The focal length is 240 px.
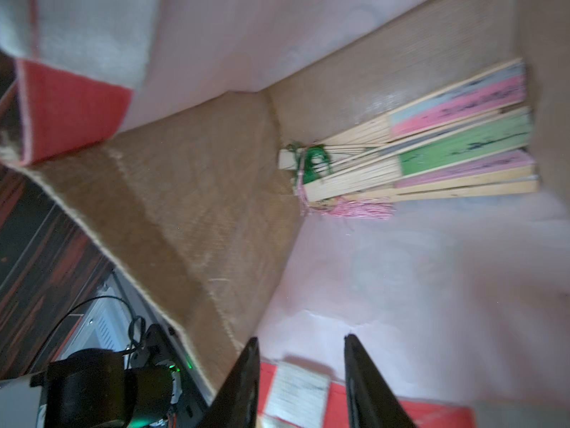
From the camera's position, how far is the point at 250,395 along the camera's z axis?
0.08 metres

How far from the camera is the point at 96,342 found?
1.657 ft

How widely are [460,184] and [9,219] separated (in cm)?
63.9

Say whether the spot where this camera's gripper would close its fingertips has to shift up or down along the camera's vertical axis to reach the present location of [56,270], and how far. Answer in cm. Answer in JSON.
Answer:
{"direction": "down", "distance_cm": 5.3}

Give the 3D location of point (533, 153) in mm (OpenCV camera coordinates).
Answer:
(203, -46, 187)

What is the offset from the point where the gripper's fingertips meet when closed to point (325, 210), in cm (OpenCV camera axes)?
(4.6, -5.4, 19.8)

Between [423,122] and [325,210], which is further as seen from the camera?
[325,210]

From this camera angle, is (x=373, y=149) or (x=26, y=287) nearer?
(x=373, y=149)

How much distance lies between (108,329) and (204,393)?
0.31 metres

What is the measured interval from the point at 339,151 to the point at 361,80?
64 millimetres

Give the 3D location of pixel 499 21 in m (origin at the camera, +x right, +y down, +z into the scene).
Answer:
(0.160, -0.134, 0.172)

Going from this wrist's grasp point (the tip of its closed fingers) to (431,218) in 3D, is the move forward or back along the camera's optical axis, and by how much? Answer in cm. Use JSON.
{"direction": "forward", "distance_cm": 13.8}

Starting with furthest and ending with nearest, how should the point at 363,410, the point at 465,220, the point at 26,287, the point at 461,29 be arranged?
1. the point at 26,287
2. the point at 465,220
3. the point at 461,29
4. the point at 363,410

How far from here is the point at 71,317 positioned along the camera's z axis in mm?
548

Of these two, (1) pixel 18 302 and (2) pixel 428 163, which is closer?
(2) pixel 428 163

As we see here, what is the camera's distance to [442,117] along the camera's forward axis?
205mm

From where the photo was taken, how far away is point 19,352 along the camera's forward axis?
0.51 metres

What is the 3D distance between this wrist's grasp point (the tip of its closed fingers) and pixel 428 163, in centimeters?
20.1

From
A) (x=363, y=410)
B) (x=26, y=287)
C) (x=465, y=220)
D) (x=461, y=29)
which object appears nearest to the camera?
(x=363, y=410)

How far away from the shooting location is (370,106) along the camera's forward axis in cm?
23.0

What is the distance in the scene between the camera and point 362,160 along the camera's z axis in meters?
0.24

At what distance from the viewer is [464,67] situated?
0.19 metres

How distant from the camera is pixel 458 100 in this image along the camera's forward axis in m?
0.20

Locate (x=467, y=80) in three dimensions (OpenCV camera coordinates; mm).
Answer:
(150, -102, 190)

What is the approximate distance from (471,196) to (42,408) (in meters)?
0.45

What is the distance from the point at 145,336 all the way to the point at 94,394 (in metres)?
0.17

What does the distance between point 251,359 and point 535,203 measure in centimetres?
25.0
